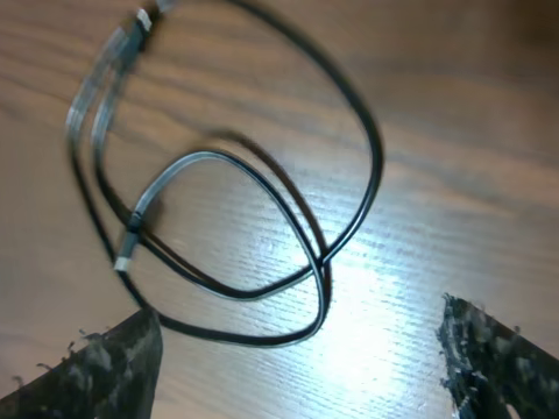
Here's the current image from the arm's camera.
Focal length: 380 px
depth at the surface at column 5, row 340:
33.2 cm
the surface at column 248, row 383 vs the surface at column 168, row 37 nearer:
The surface at column 168, row 37
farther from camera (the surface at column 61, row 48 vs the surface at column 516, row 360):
The surface at column 61, row 48
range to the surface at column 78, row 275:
26.5 cm
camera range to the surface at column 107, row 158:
22.1 cm
